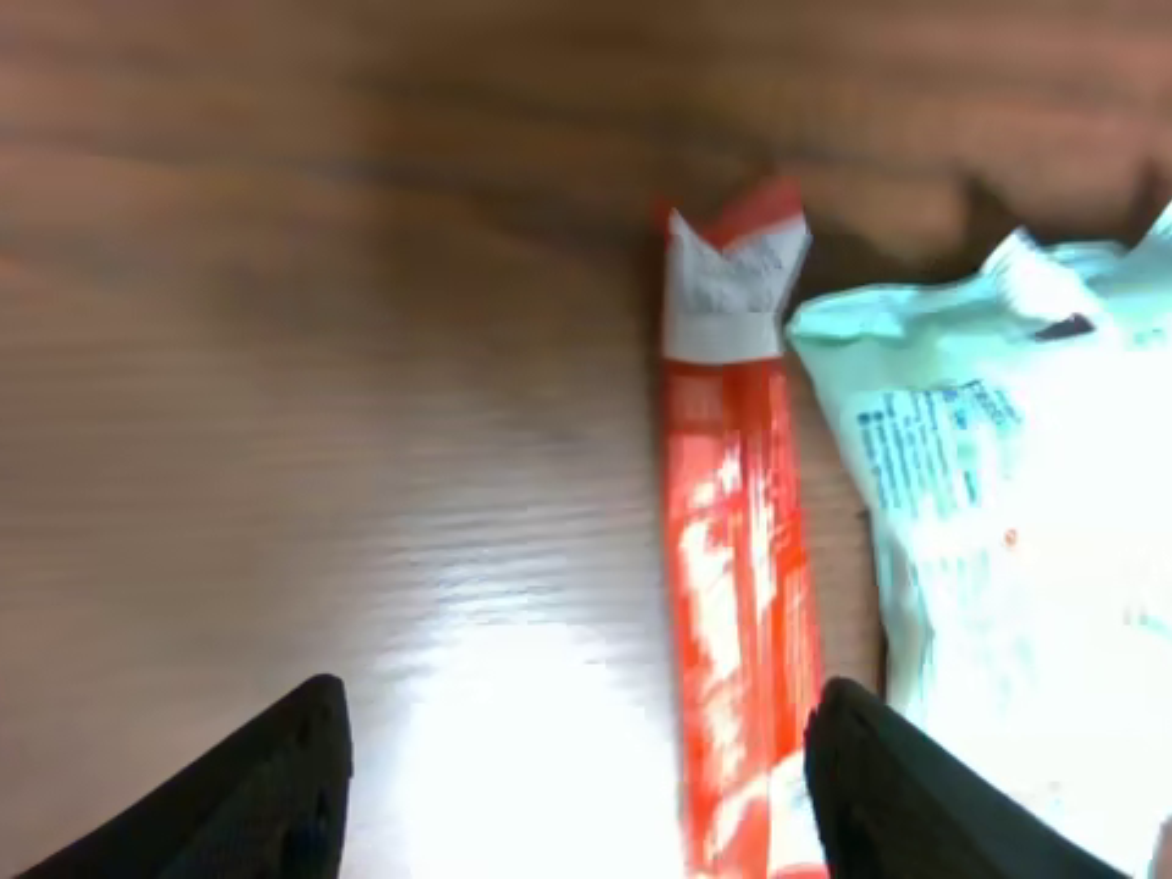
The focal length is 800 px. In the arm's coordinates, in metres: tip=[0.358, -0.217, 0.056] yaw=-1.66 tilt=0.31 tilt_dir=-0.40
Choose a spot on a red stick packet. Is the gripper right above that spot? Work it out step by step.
Red stick packet: at (726, 575)
Going straight down, the gripper lands at: (537, 562)
Error right in the picture ≈ 0.033 m
Error up in the picture ≈ 0.003 m
Picture right, in the arm's axes = (cos(yaw), sin(yaw)) = (cos(-1.66), sin(-1.66)) = (-0.089, -0.996)
Picture up, in the arm's axes = (-sin(yaw), cos(yaw)) = (0.996, -0.089)
Move = error right × picture right + error up × picture up = 0.033 × (-0.089, -0.996) + 0.003 × (0.996, -0.089) = (0.000, -0.033) m
New position = tip + move = (0.358, -0.217) + (0.000, -0.033) = (0.358, -0.250) m
Length of the move = √(0.000² + (-0.033)²) = 0.033 m
Lined up (within 0.02 m)? 0.033 ≥ 0.02, so no
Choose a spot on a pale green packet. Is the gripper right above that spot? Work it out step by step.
Pale green packet: at (1056, 516)
Going straight down, the gripper lands at: (537, 562)
Error right in the picture ≈ 0.086 m
Error up in the picture ≈ 0.016 m
Picture right, in the arm's axes = (cos(yaw), sin(yaw)) = (cos(-1.66), sin(-1.66)) = (-0.089, -0.996)
Picture up, in the arm's axes = (-sin(yaw), cos(yaw)) = (0.996, -0.089)
Move = error right × picture right + error up × picture up = 0.086 × (-0.089, -0.996) + 0.016 × (0.996, -0.089) = (0.008, -0.087) m
New position = tip + move = (0.358, -0.217) + (0.008, -0.087) = (0.366, -0.304) m
Length of the move = √(0.008² + (-0.087)²) = 0.087 m
Lined up (within 0.02 m)? 0.087 ≥ 0.02, so no
